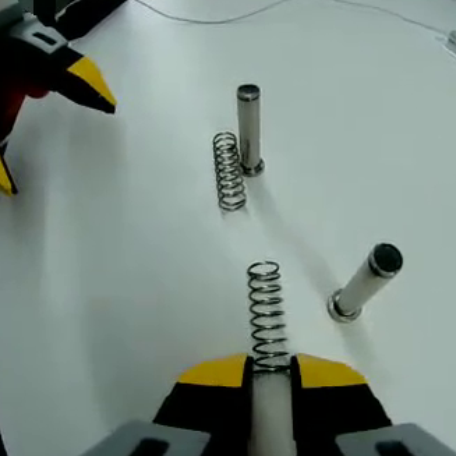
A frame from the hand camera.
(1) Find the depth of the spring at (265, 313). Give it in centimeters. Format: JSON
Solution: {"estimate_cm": 13.6}
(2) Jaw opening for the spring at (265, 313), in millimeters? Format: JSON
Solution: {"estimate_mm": 16}
